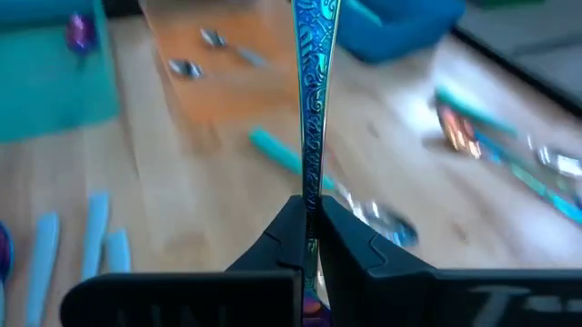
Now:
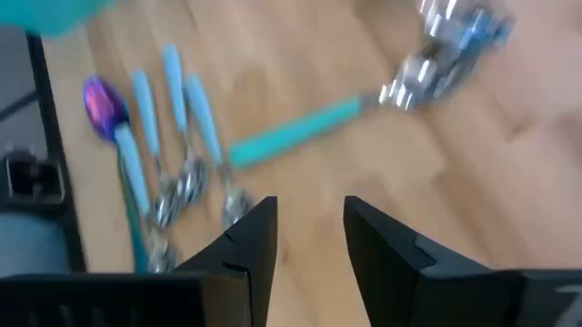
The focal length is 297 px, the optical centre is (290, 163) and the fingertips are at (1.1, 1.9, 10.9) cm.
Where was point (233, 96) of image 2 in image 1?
[162, 257]
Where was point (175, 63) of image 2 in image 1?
[102, 214]
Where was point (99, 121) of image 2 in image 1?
out of view
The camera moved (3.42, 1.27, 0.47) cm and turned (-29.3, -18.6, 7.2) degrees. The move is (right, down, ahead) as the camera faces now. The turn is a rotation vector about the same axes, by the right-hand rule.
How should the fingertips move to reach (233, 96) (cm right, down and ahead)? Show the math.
Same point in image 1: (162, 257)
Lens distortion: small
Corrected for the turn = (162, 257) rotated by (29.3, 18.6, -7.2) degrees = (271, 107)
Disparity in x = 271 - 233 = 38 px
Pixels from centre = 271 - 290 = -19 px
Depth = (focal length * move right - pixels from centre * move ahead) / disparity = (297 * 3.42 - (-19) * 0.47) / 38 = (1015.74 - (-8.93)) / 38 = 1024.67 / 38 = 27.0 cm
Right of the camera = (x - centre x) * depth / focal length = (233 - 290) * 27.0 / 297 = -5.2 cm
Down from the camera = (y - centre y) * depth / focal length = (96 - 163) * 27.0 / 297 = -6.1 cm
From the fingertips = (right, down, depth) - fingertips = (-5.2, -6.1, 27.0) - (1.1, 1.9, 10.9) = (-6.3, -8.0, 16.1) cm
Between the fingers? no
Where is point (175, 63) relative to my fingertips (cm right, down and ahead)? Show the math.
Same point in image 1: (102, 214)
Lens distortion: small
Corrected for the turn = (102, 214) rotated by (29.3, 18.6, -7.2) degrees = (213, 76)
Disparity in x = 213 - 175 = 38 px
Pixels from centre = 213 - 290 = -77 px
Depth = (focal length * move right - pixels from centre * move ahead) / disparity = (297 * 3.42 - (-77) * 0.47) / 38 = (1015.74 - (-36.19)) / 38 = 1051.93 / 38 = 27.7 cm
Right of the camera = (x - centre x) * depth / focal length = (175 - 290) * 27.7 / 297 = -10.7 cm
Down from the camera = (y - centre y) * depth / focal length = (63 - 163) * 27.7 / 297 = -9.3 cm
From the fingertips = (right, down, depth) - fingertips = (-10.7, -9.3, 27.7) - (1.1, 1.9, 10.9) = (-11.8, -11.2, 16.8) cm
Between the fingers? no
